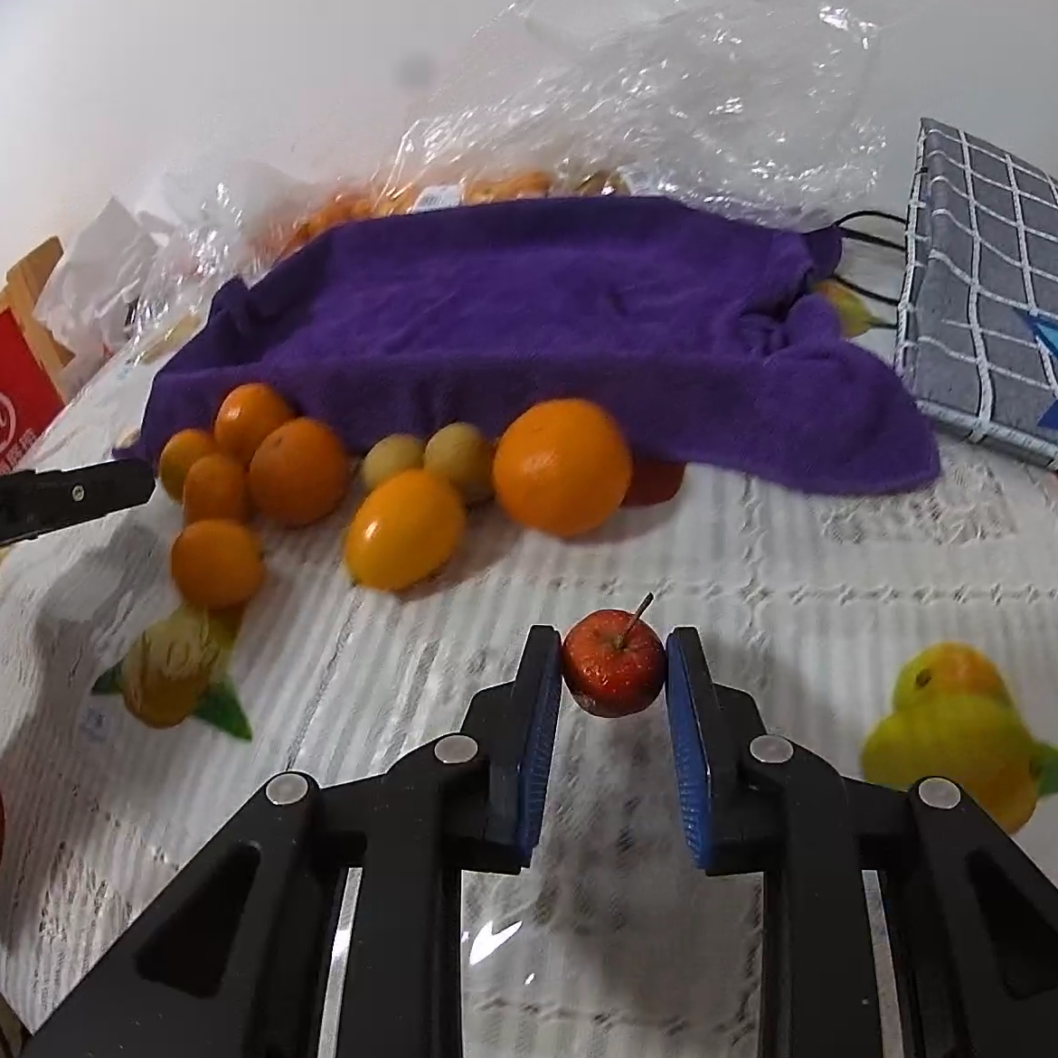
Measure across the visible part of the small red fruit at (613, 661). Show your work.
Actual size ≈ 2.4 cm
Endpoints: (601, 609), (626, 716)
Size in pixels = √((626 − 601)² + (716 − 609)²) = 110 px
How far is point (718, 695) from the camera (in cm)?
9.1
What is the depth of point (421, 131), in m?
0.40
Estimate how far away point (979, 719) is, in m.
0.12
